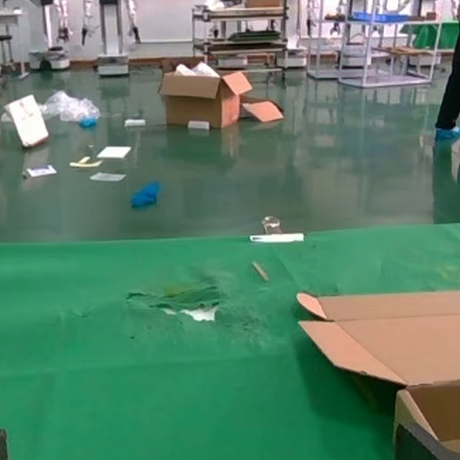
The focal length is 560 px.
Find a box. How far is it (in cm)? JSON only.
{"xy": [194, 99], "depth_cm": 398.8}
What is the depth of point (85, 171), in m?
3.211
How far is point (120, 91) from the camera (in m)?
5.173
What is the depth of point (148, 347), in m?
0.569
